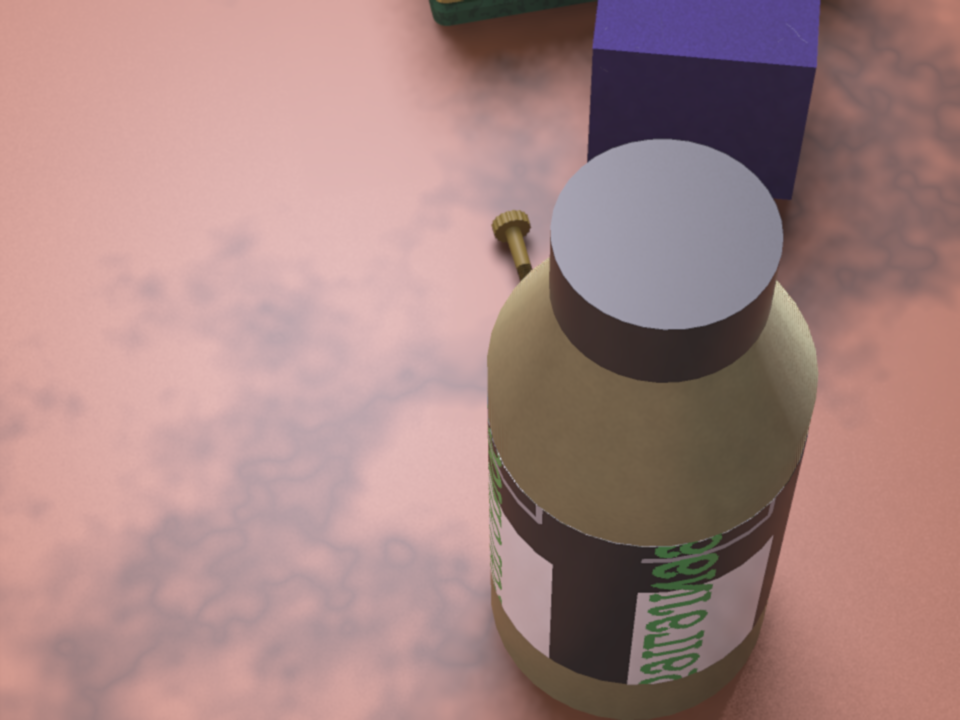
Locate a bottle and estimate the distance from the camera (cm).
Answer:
[645,433], 28.7 cm

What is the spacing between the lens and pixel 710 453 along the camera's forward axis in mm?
289

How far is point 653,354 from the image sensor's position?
0.275 metres

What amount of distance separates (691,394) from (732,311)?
0.017 m

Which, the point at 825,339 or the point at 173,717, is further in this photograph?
the point at 825,339

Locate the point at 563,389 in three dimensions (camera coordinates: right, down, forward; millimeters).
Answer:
(11, 4, 289)

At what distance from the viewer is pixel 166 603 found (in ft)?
1.208

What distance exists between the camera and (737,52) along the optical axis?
1.246 feet

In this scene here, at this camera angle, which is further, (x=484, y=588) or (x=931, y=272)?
(x=931, y=272)

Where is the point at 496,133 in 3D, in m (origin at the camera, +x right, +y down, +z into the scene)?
(0.003, -0.044, 0.421)

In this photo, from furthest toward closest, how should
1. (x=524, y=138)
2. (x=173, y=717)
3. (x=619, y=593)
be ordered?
(x=524, y=138) > (x=173, y=717) > (x=619, y=593)

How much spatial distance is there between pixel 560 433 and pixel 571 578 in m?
0.034

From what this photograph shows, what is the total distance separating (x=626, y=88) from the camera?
0.389 meters

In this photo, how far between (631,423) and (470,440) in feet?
0.331

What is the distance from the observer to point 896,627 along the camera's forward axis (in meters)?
0.364

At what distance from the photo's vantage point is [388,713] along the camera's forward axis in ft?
1.172

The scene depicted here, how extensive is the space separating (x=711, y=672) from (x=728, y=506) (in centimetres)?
6.0

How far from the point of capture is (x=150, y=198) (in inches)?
16.28
